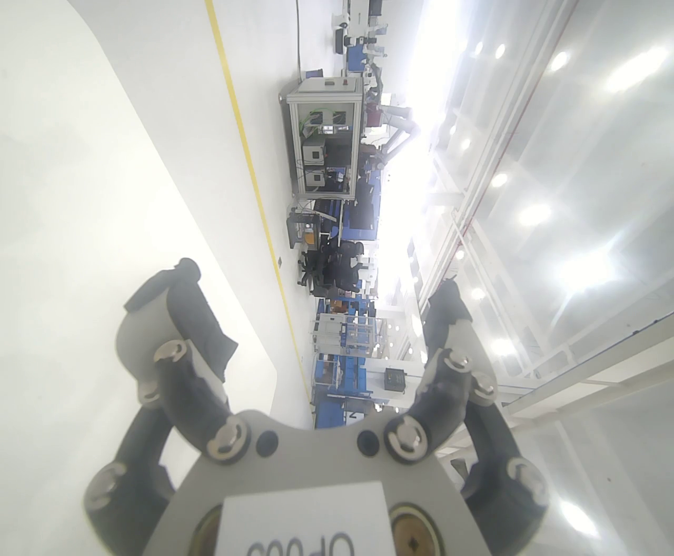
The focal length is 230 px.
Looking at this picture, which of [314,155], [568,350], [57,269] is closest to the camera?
[57,269]

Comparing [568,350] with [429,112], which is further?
[429,112]

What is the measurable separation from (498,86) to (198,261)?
23.152 feet

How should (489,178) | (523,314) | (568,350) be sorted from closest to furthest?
(568,350) → (523,314) → (489,178)

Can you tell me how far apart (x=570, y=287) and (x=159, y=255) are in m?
5.86

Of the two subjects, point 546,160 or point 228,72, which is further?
point 546,160

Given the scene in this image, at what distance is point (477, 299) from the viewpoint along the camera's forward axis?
6.13 meters

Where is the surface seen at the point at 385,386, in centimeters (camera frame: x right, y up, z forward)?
(158.6, -283.4, 605.4)

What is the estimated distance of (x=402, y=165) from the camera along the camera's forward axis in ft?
19.09

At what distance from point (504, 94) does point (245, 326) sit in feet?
22.43

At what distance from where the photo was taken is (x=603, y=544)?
3120 mm

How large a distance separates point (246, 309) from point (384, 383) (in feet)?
17.07

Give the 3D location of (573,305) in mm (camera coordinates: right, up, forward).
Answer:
(4296, -498, 4056)

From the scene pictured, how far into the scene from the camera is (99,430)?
253 millimetres

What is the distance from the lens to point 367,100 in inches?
120.34

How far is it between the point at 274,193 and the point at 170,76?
5.037ft

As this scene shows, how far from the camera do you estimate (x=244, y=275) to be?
2.05m

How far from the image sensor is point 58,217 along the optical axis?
8.14 inches

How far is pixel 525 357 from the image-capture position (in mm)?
4892

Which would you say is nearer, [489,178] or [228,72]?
[228,72]

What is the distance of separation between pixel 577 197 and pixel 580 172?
38.2cm

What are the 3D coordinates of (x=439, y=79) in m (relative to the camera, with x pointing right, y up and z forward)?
(2.383, 4.072, 4.861)

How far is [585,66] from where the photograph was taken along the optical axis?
3.76 meters
